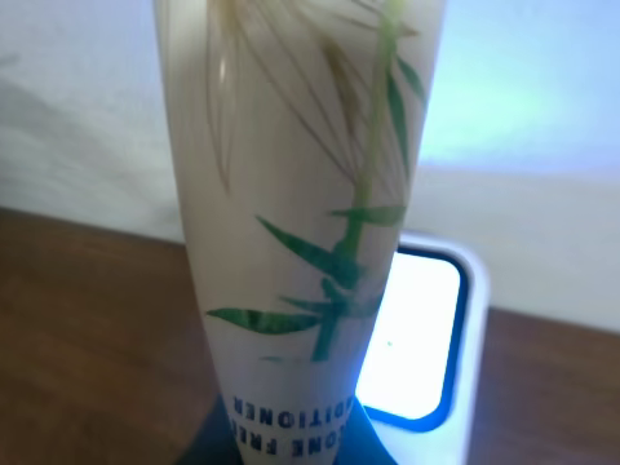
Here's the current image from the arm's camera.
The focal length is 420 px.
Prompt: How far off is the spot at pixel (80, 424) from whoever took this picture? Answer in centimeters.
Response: 27.3

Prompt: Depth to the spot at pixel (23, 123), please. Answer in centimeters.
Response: 34.3

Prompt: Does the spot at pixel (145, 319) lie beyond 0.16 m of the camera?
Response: yes

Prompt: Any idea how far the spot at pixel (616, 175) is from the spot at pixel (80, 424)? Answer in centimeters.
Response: 34.5

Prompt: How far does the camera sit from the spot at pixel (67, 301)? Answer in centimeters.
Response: 35.3

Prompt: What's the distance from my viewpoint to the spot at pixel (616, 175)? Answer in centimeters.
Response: 20.5

